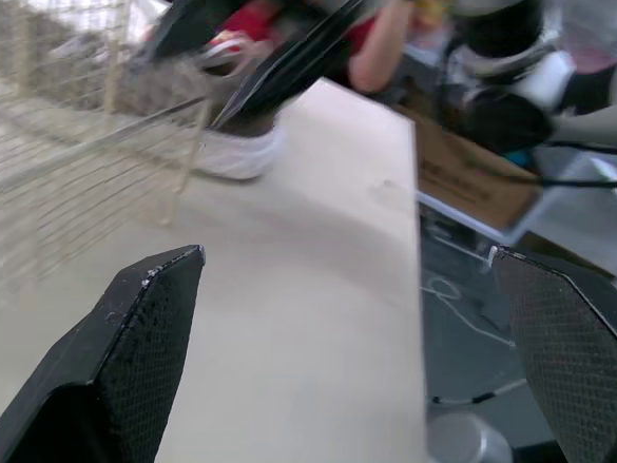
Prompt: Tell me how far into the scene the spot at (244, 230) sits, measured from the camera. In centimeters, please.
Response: 31.9 centimeters or so.

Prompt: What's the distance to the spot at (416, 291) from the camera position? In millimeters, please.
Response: Estimated at 348 millimeters.

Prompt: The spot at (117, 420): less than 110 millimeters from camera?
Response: Yes

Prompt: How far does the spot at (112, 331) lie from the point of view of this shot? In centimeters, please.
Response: Close to 6.2 centimeters.

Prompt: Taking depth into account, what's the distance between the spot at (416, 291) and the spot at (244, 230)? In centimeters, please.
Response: Straight line: 15.1 centimeters.

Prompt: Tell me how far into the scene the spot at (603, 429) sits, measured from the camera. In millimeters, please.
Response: Estimated at 64 millimeters.

